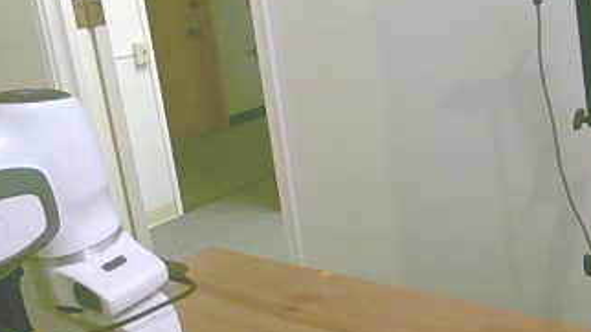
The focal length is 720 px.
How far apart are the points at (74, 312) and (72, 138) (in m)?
0.16
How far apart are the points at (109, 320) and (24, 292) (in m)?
0.15
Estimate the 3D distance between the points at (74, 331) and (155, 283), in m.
0.12
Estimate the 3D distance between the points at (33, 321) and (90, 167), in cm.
21.4
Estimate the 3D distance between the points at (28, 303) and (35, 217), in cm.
19.7
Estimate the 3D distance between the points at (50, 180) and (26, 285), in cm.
18.0
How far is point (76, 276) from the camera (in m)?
0.58
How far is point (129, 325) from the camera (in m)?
0.58
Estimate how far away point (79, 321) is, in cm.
64.7
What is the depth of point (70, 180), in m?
0.57
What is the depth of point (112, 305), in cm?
56.6
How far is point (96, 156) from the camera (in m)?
0.59
